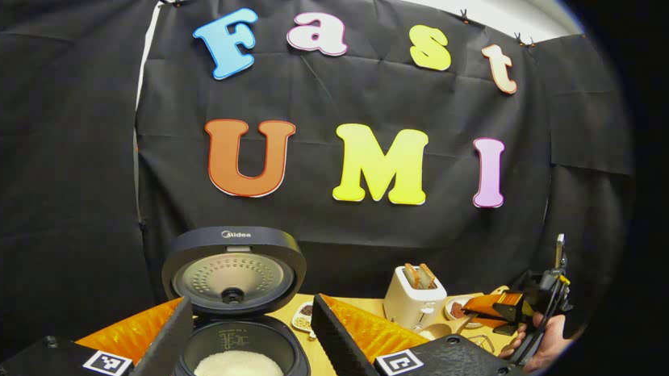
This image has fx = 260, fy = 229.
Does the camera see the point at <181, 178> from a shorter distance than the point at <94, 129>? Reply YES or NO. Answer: NO.
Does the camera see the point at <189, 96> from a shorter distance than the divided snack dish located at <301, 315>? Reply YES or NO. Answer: NO.
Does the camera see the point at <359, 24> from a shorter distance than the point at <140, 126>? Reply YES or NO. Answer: NO.
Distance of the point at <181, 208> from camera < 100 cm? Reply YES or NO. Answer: YES.
